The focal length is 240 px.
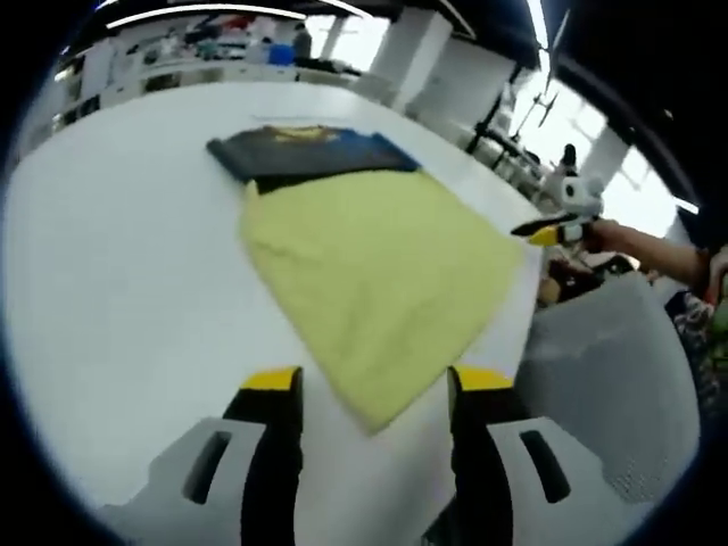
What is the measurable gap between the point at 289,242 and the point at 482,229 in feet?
0.98

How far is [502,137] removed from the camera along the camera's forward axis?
800 millimetres

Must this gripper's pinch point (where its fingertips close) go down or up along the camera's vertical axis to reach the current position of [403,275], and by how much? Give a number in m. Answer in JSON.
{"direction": "up", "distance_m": 0.043}

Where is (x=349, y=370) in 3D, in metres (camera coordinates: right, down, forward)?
(-0.015, 0.065, 0.141)

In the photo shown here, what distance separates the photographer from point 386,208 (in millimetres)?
285

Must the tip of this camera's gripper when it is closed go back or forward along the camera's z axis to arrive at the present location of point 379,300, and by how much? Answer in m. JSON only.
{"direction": "forward", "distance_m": 0.064}

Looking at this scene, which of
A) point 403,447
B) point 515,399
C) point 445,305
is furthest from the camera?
point 445,305

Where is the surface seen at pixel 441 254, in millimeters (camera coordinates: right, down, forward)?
(76, -14, 263)

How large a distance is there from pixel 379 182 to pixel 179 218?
259 mm

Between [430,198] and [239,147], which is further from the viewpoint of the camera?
[430,198]

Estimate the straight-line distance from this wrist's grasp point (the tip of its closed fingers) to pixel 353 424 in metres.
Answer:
0.04

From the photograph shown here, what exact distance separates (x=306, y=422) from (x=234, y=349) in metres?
0.06

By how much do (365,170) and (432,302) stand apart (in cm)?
22.9

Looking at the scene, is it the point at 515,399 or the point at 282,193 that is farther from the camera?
the point at 282,193

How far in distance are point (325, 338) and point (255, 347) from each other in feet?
0.15

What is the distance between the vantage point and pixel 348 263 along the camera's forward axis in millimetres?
202

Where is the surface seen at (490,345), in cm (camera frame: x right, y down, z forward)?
(10.9, 7.3, 19.9)

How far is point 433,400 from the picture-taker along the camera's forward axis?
14.5cm

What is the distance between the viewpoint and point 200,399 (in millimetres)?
92

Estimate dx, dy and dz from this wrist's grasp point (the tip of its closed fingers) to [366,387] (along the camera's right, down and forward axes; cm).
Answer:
(-0.2, 2.4, 1.3)

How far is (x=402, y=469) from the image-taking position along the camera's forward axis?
0.11 meters

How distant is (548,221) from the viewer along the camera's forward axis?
348mm

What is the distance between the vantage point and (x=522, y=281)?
302 millimetres

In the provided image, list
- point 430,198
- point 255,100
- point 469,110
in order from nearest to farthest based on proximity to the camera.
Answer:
point 430,198 → point 255,100 → point 469,110

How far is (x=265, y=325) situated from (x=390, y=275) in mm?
113

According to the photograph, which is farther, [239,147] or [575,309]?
[239,147]

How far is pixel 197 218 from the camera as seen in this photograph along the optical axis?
6.71 inches
